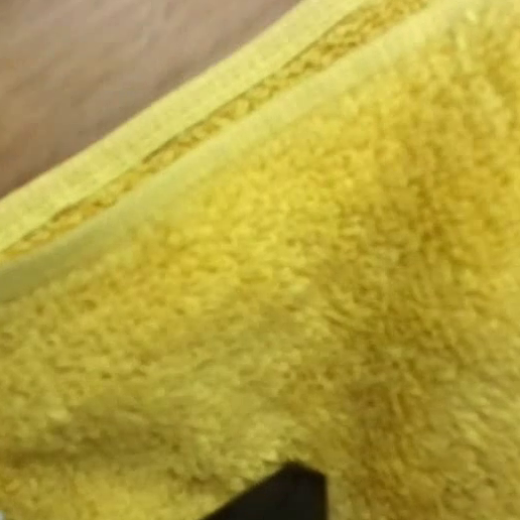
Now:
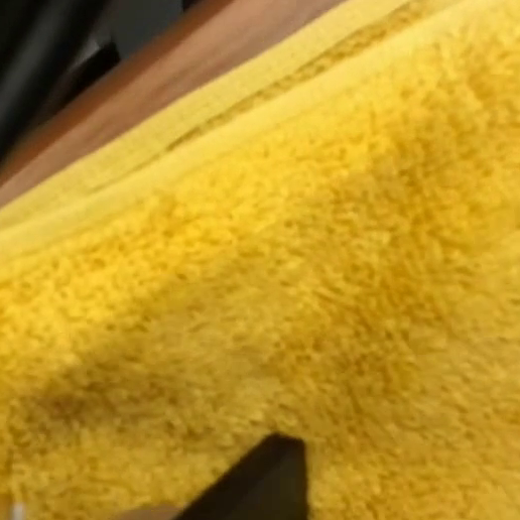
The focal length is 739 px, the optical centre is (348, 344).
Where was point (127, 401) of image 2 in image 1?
moved
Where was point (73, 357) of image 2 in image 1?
moved
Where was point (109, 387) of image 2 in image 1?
moved
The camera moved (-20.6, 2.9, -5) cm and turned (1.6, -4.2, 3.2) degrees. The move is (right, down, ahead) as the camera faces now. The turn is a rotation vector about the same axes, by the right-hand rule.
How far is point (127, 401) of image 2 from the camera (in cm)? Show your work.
In image 1: it moved, so can't triangulate
Depth ≈ 14.0 cm
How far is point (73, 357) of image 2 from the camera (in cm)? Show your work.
In image 1: it moved, so can't triangulate
Depth ≈ 13.5 cm
